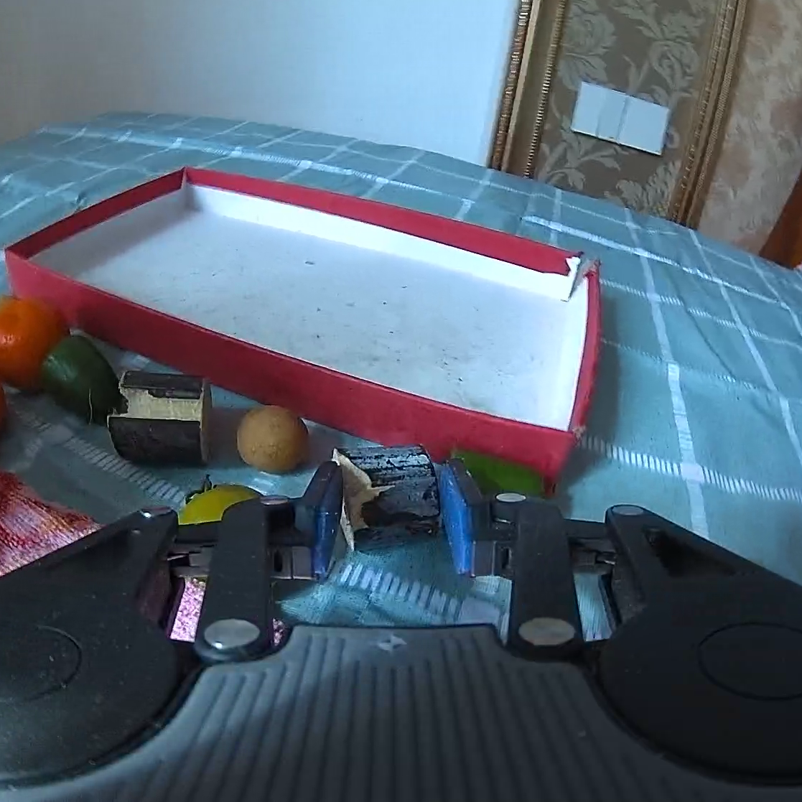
Direction check: does moving the green lime @ column 497, row 476 to the shallow red box @ column 224, row 339 mean going left or right in the image? Answer: left
In the image, should the dark-skinned cane chunk @ column 396, row 490 move up or down to reach the shallow red box @ column 224, row 339? Answer: up
In the picture, is the dark green fruit @ column 77, row 375 further left or further right than the green lime @ column 497, row 476? Answer: left
